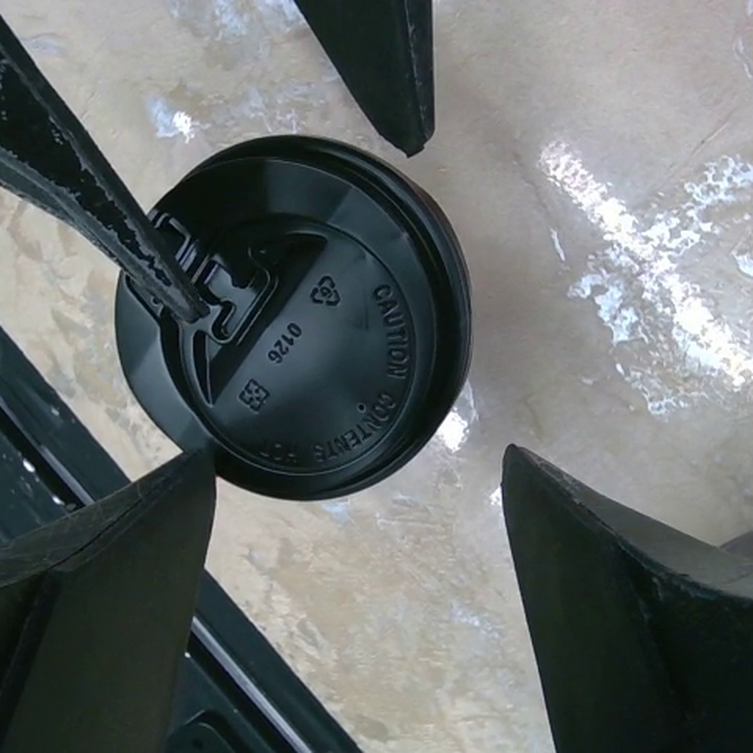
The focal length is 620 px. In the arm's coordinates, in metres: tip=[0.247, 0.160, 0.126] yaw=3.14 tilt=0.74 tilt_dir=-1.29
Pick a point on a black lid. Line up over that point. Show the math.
Black lid: at (323, 367)
Where the gripper would land: (356, 460)
Offset right in the picture ≈ -0.007 m
Offset up in the picture ≈ 0.023 m
Picture right, in the arm's axes = (cos(yaw), sin(yaw)) = (cos(3.14), sin(3.14)) = (-1.000, 0.002)
Picture up, in the arm's axes = (-sin(yaw), cos(yaw)) = (-0.002, -1.000)
Move = offset right * picture right + offset up * picture up = -0.007 * (-1.000, 0.002) + 0.023 * (-0.002, -1.000) = (0.007, -0.023) m
Target = tip + move = (0.247, 0.160) + (0.007, -0.023) = (0.254, 0.137) m
Length of the move = sqrt(0.007^2 + (-0.023)^2) = 0.024 m
Lined up already (within 0.02 m)? 0.024 >= 0.02, so no
